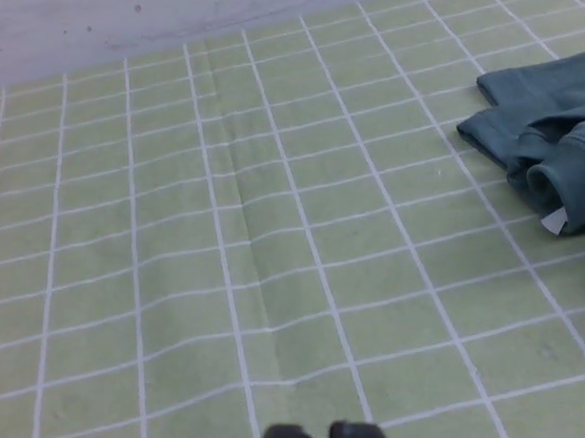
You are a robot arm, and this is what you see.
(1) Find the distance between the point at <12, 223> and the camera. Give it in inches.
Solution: 23 inches
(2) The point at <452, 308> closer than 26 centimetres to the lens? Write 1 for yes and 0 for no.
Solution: 0
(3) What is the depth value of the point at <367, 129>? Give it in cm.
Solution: 59 centimetres
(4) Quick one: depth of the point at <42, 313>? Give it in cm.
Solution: 49 centimetres
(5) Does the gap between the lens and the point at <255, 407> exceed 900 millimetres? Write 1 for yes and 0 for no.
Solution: 0
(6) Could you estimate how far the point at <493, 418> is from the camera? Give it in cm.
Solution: 38 centimetres
